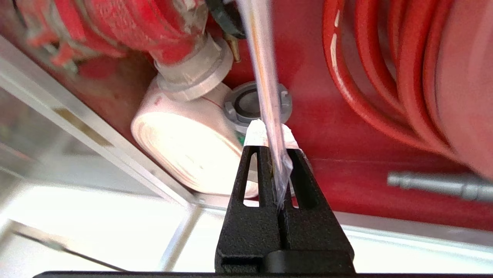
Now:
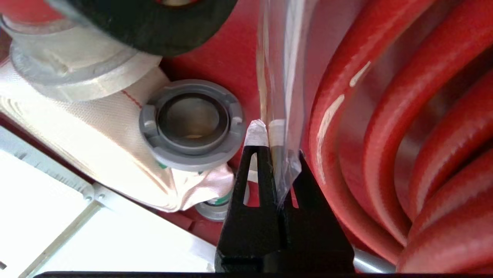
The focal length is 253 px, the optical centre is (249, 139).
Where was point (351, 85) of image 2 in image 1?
[336, 25]
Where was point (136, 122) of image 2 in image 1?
[221, 117]
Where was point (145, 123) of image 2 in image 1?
[229, 111]
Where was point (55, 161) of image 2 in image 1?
[169, 175]
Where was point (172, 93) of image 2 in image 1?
[238, 93]
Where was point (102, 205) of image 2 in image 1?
[204, 206]
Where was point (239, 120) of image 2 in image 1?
[286, 93]
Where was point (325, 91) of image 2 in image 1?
[325, 35]
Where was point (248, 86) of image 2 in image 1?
[284, 72]
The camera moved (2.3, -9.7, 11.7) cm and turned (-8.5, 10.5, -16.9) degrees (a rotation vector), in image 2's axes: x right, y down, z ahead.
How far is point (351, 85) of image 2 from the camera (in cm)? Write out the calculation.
Same point in image 1: (336, 25)
Lens distortion: small
Corrected for the turn = (336, 25) rotated by (8.5, -10.5, 16.9) degrees = (326, 10)
Shift in y = 10 − 85 = -75 px
Pixels from centre = 10 − 139 = -129 px
Depth = (focal length × move down − pixels from centre × move ahead) ÷ shift = (253 × (-9.7) − (-129) × 11.7) ÷ (-75) = (-2454.1 − (-1509.3)) ÷ (-75) = -944.8 ÷ (-75) = 12.6 cm
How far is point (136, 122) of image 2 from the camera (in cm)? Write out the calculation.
Same point in image 1: (221, 117)
Lens distortion: small
Corrected for the turn = (221, 117) rotated by (8.5, -10.5, 16.9) degrees = (186, 63)
Shift in y = 63 − 122 = -59 px
Pixels from centre = 63 − 139 = -76 px
Depth = (focal length × move down − pixels from centre × move ahead) ÷ shift = (253 × (-9.7) − (-76) × 11.7) ÷ (-59) = (-2454.1 − (-889.2)) ÷ (-59) = -1564.9 ÷ (-59) = 26.5 cm
